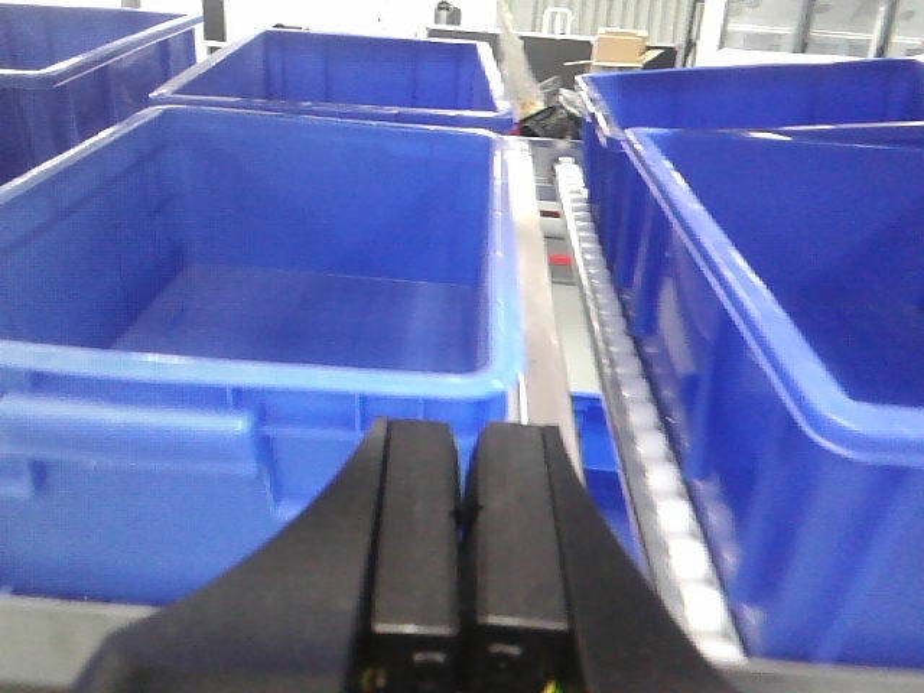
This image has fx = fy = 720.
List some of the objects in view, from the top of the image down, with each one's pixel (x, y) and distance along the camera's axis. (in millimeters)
- blue plastic bin: [68, 75]; 770 mm
- blue plastic bin: [432, 81]; 1118 mm
- blue plastic bin: [879, 90]; 1017 mm
- blue plastic bin: [780, 295]; 758 mm
- blue plastic bin: [204, 314]; 652 mm

